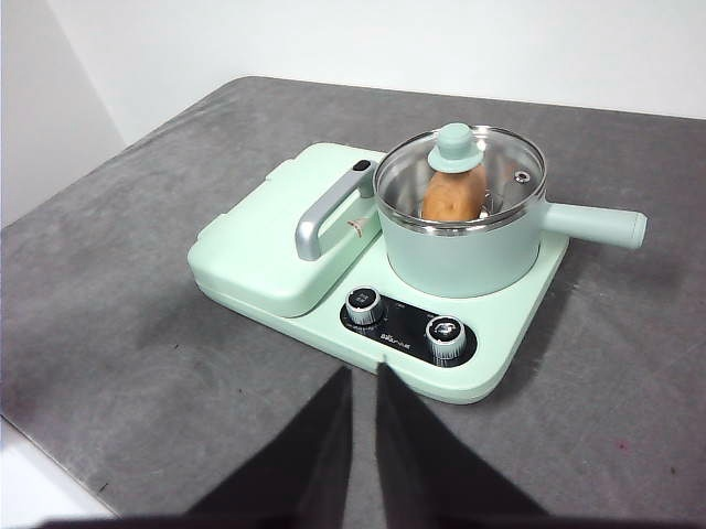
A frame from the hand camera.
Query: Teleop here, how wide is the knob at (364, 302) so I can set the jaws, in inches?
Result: 1.3 inches
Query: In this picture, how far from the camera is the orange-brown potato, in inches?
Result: 17.7 inches
